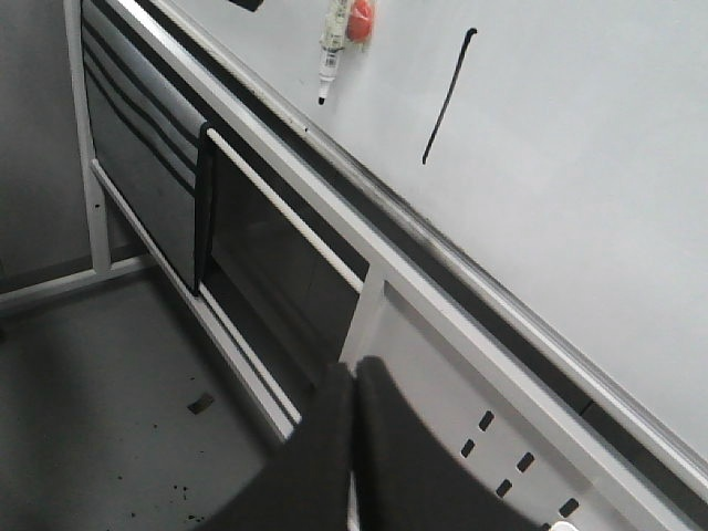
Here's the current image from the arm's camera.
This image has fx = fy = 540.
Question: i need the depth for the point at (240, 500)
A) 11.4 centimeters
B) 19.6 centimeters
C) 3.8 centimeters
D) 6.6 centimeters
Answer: D

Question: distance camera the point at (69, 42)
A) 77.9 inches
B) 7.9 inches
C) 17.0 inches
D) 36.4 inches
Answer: D

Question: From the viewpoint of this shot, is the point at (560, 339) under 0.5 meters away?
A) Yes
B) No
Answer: A

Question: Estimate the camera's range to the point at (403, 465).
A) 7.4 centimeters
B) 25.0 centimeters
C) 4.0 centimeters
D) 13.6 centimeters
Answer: A

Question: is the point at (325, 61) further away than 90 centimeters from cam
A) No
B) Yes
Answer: A

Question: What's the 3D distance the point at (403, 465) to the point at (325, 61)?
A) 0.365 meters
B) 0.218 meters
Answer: A

